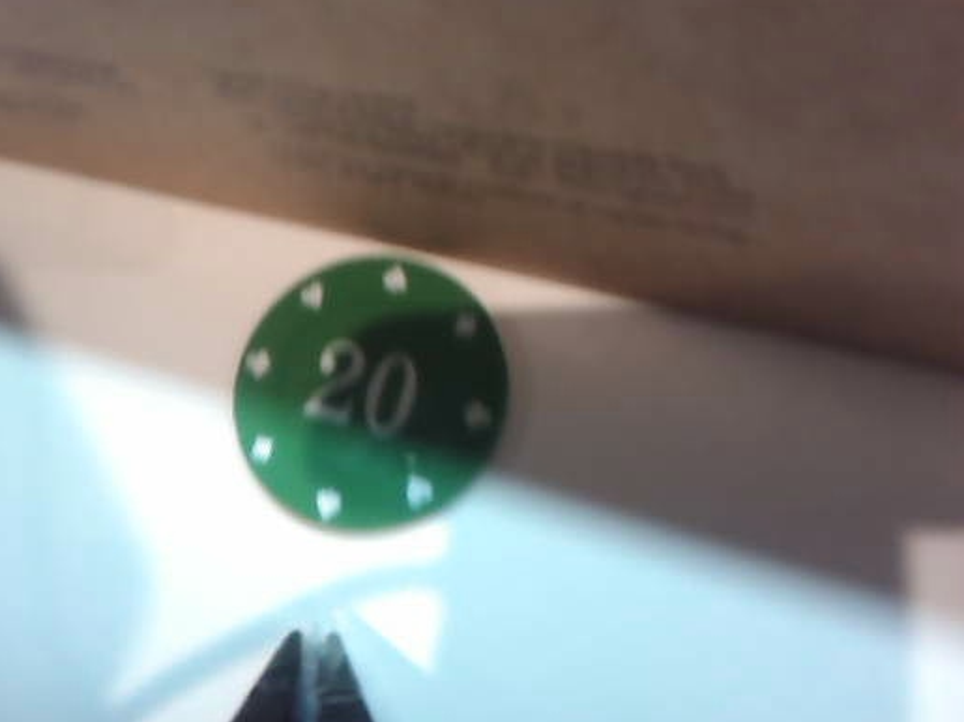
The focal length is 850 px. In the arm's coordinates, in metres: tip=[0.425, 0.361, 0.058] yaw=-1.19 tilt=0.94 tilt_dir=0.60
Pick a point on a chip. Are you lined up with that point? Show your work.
Chip: pixel (369, 391)
Spot straight below the gripper: (353, 634)
Offset right in the image ≈ 0.003 m
Offset up in the image ≈ 0.031 m
Image right, in the arm's axes = (cos(yaw), sin(yaw)) = (cos(-1.19), sin(-1.19)) = (0.372, -0.928)
Image up, in the arm's axes = (-sin(yaw), cos(yaw)) = (0.928, 0.372)
Move = offset right * image right + offset up * image up = 0.003 * (0.372, -0.928) + 0.031 * (0.928, 0.372) = (0.030, 0.009) m
New position = tip + move = (0.425, 0.361) + (0.030, 0.009) = (0.455, 0.370) m
Distance to move = sqrt(0.030^2 + 0.009^2) = 0.031 m
Lined up (within 0.02 m)? 0.031 >= 0.02, so no
